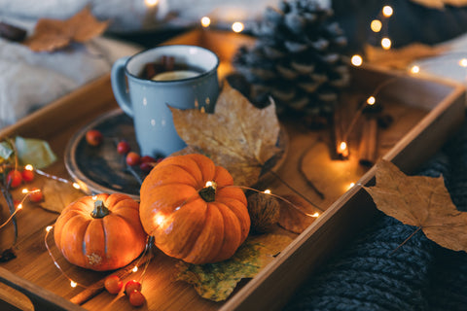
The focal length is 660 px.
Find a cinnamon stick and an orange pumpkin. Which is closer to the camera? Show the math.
Cinnamon stick: at (368, 142), depth ~ 66.8 cm
Orange pumpkin: at (194, 209), depth ~ 50.7 cm
Comparison: 50.7 < 66.8
Answer: orange pumpkin
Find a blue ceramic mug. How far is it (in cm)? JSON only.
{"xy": [164, 92], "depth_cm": 57.7}
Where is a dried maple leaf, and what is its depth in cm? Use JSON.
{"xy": [233, 267], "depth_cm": 52.4}
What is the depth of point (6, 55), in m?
0.75
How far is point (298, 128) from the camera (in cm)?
71.4
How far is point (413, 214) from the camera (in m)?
0.55
